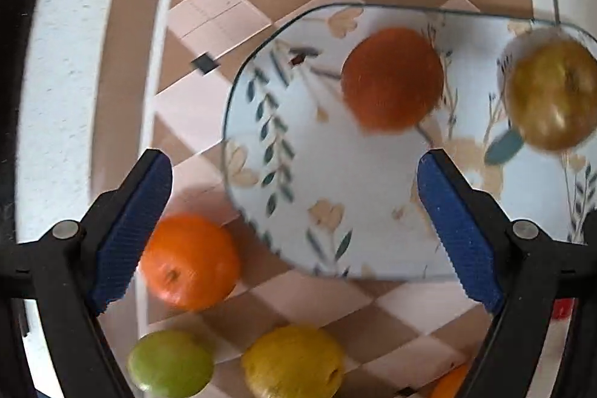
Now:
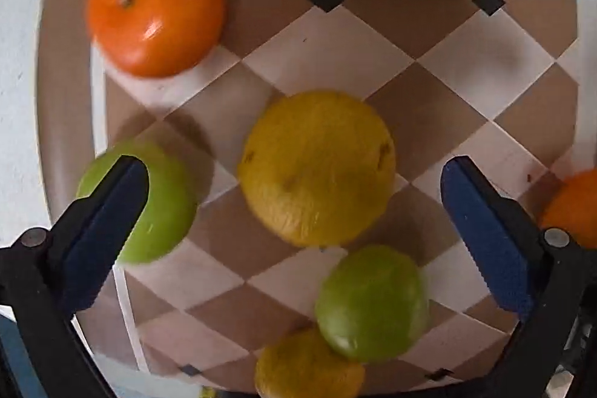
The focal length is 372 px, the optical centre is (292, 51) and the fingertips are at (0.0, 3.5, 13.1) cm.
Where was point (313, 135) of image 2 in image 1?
[290, 369]
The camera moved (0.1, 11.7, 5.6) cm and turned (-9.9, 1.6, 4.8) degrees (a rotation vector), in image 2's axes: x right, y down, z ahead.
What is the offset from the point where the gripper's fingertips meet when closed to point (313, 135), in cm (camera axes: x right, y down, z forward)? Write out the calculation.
Same point in image 1: (290, 369)
Lens distortion: too large to triangulate
Depth ≈ 12.2 cm
Right of the camera = (x - centre x) * depth / focal length = (313 - 292) * 12.2 / 372 = 0.7 cm
Down from the camera = (y - centre y) * depth / focal length = (135 - 51) * 12.2 / 372 = 2.8 cm
Offset = (right, down, depth) - fingertips = (0.7, 2.8, 12.2) - (0.0, 3.5, 13.1) = (0.7, -0.7, -0.9) cm
If I closed now, would that point be between the fingertips? yes
